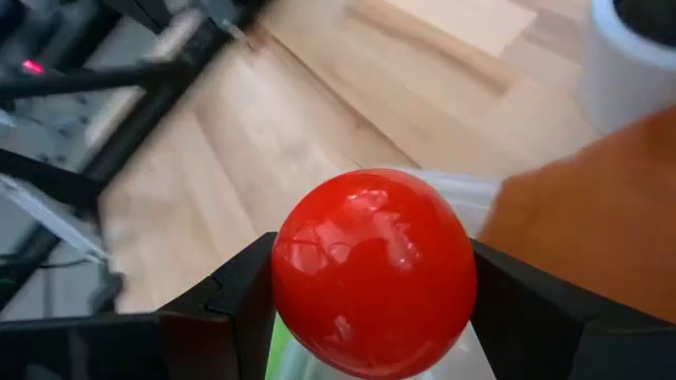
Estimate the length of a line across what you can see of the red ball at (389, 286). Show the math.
Real span ≈ 5.2 cm
Edge pixels: (298, 204), (453, 344)
Apparent span = √((453 − 298)² + (344 − 204)²) = 209 px
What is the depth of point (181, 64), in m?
0.451
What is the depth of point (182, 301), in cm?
6.4
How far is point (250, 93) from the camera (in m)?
0.388
